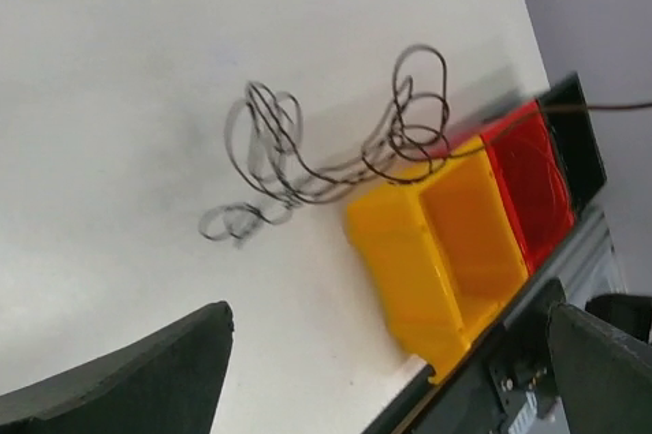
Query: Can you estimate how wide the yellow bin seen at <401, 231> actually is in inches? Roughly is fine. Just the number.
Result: 5
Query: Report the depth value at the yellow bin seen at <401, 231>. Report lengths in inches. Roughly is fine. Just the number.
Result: 16
